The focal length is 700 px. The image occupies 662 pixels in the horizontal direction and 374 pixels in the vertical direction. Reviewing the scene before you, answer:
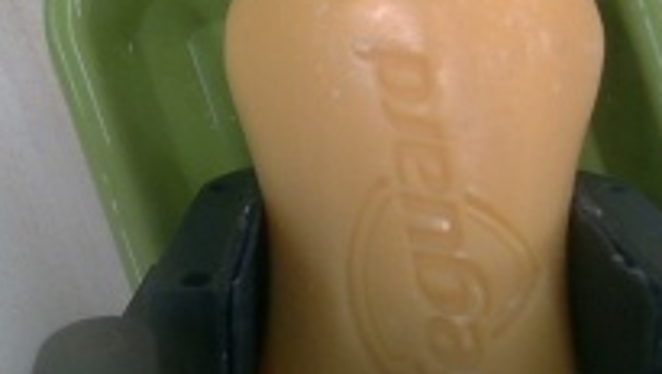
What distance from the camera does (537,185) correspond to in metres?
0.08

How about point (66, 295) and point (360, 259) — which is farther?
point (66, 295)

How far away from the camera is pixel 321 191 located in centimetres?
8.0

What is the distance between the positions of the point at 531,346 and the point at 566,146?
2.4 cm

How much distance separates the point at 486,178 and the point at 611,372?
2.6 centimetres

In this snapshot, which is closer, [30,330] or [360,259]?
[360,259]

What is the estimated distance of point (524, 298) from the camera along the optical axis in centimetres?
8.0

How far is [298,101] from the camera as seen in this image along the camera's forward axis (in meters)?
0.08

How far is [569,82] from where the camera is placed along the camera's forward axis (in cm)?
8.4

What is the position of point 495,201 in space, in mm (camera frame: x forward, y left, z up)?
(78, -19, -2)

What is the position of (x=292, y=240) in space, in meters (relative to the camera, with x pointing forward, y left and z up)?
(0.084, 0.005, -0.006)

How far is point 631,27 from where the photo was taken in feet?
0.36

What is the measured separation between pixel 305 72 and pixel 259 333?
32 millimetres

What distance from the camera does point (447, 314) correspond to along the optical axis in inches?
3.08

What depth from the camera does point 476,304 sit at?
7.8cm

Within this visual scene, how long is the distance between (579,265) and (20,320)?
0.360 ft

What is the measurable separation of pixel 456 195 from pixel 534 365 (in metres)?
0.02

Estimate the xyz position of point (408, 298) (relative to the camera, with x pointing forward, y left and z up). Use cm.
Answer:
(7.8, -0.9, -1.2)

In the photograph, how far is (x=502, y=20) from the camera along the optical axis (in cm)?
8.0

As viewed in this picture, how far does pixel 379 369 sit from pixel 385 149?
0.03 meters

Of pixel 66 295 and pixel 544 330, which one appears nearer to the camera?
pixel 544 330
